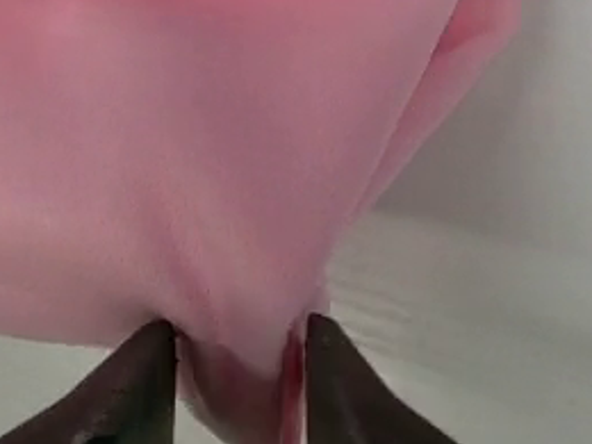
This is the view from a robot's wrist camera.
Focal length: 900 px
I want to know how far pixel (404, 187) is from the camera. Measure in cm.
Its depth is about 23.3 cm.
whats closer to the camera pixel (470, 44) or pixel (62, 108)
Pixel (62, 108) is nearer the lens.
Along the viewing direction, how far away is pixel (288, 19), in cm?
Looks like 16.8 cm.
In this photo, does pixel (504, 60) lie less than 40 cm from the point the shot was taken from? Answer yes or no.
yes
Give me the depth of pixel (235, 224). Measure in cm.
I'd say 15.4 cm.
Is pixel (112, 137) less than 9 cm from the camera? Answer yes or no.
no
Please give distance of pixel (62, 108) from pixel (470, 44). Measure in cm.
The distance is about 10.0 cm.
Please estimate how far pixel (504, 60) lies from pixel (235, 224). Measure in cm.
10.1 cm
